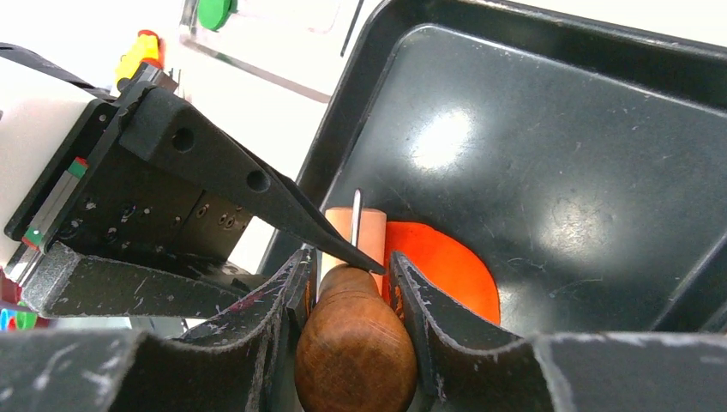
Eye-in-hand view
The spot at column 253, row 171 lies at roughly 13.9 cm from the camera.
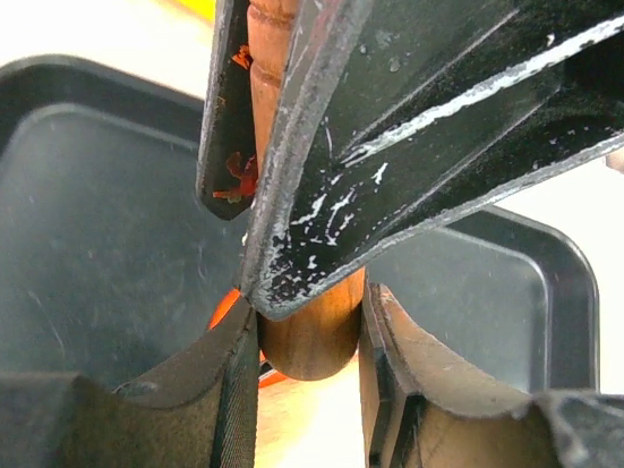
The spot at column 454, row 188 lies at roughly 9.1 cm from the camera.
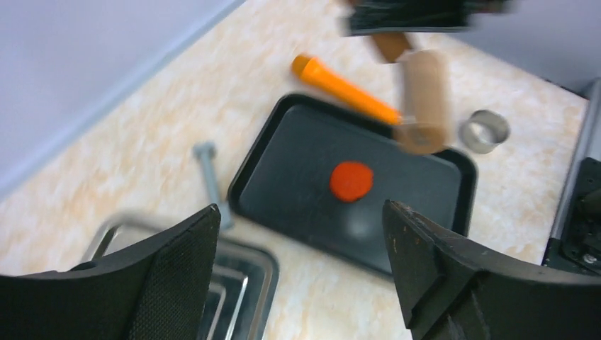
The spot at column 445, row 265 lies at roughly 8.7 cm from the camera.
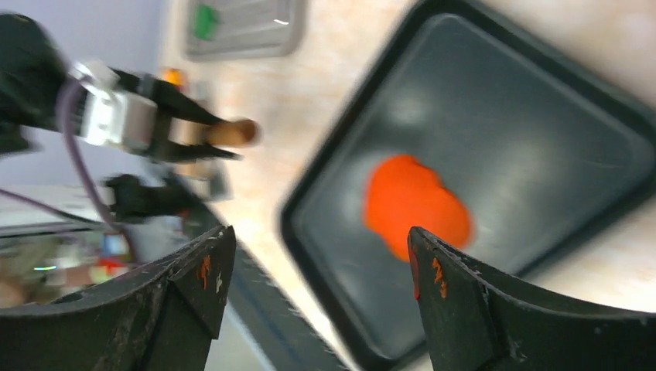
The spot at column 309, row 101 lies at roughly 44.0 cm from the camera.
